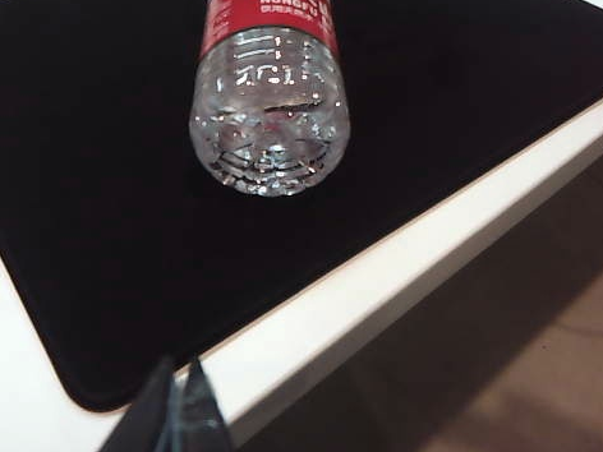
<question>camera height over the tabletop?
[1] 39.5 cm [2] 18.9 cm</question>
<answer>2</answer>
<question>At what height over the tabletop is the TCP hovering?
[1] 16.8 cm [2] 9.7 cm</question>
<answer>2</answer>
